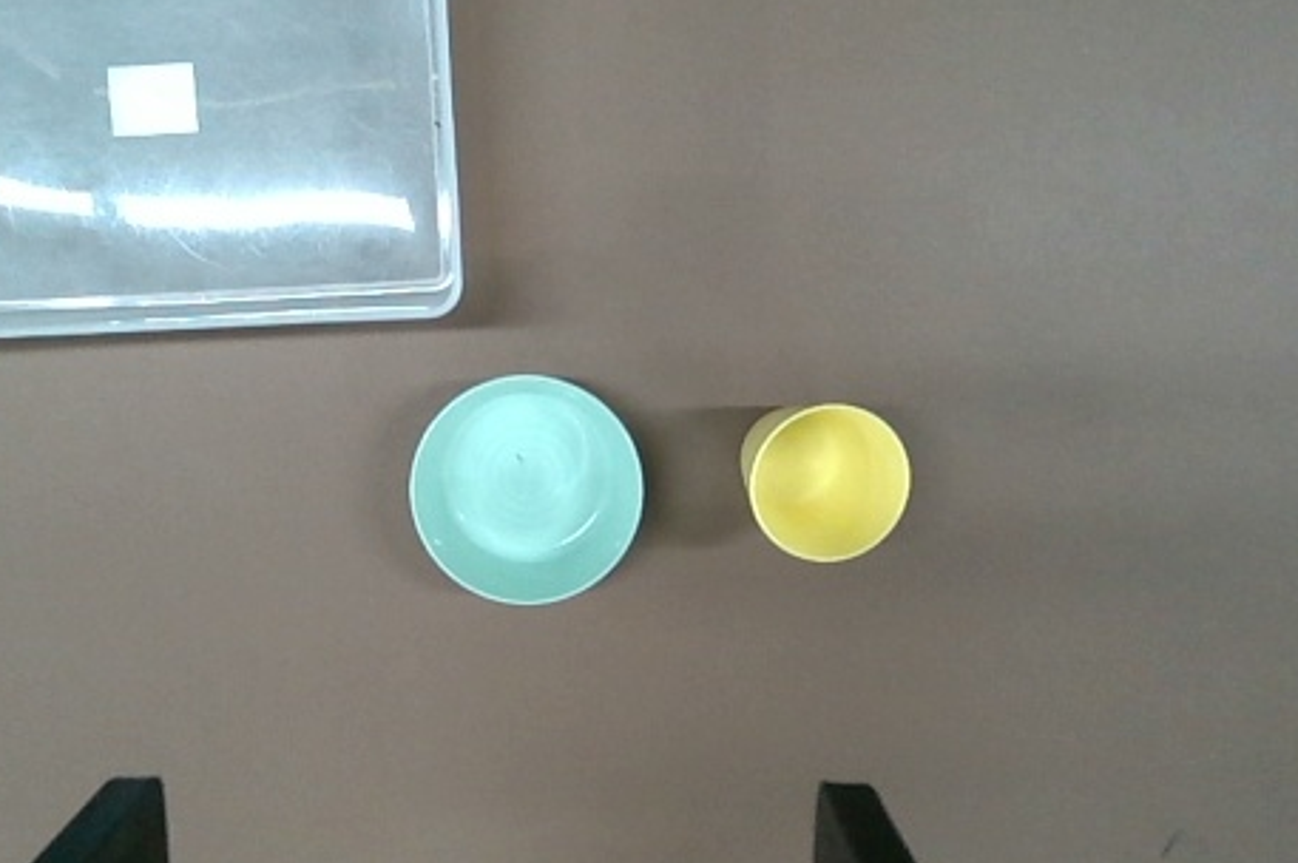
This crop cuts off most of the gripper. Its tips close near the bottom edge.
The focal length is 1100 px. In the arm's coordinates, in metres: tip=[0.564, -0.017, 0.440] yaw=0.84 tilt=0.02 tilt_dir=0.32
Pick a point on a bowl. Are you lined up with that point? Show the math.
Bowl: pixel (526, 489)
Where the gripper would land: (531, 468)
Offset right in the image ~ -0.003 m
Offset up in the image ~ -0.012 m
Image right, in the arm's axes = (cos(yaw), sin(yaw)) = (cos(0.84), sin(0.84)) = (0.667, 0.745)
Image up, in the arm's axes = (-sin(yaw), cos(yaw)) = (-0.745, 0.667)
Move = offset right * image right + offset up * image up = -0.003 * (0.667, 0.745) + (-0.012) * (-0.745, 0.667) = (0.007, -0.010) m
Target = tip + move = (0.564, -0.017) + (0.007, -0.010) = (0.571, -0.027) m
Distance to move = sqrt(0.007**2 + (-0.010)**2) = 0.012 m
Lined up (within 0.02 m)? 0.012 < 0.02, so yes
